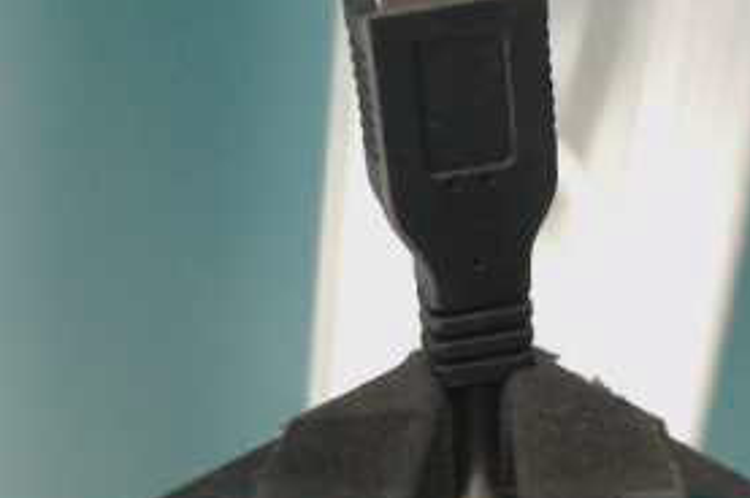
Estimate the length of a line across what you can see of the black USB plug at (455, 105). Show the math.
True span ≈ 1.6 cm
Edge pixels: (363, 119), (551, 91)
Span in the image = √((551 - 363)² + (119 - 91)²) = 190 px
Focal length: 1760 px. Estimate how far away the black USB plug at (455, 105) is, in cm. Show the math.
Depth = focal length · true span / span in the image = 1760 · 1.6 / 190 = 14.8 cm
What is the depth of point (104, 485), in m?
0.297
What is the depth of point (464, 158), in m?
0.150
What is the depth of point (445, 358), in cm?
15.5
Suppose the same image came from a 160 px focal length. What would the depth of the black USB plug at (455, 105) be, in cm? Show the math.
Depth = focal length · true span / span in the image = 160 · 1.6 / 190 = 1.3 cm
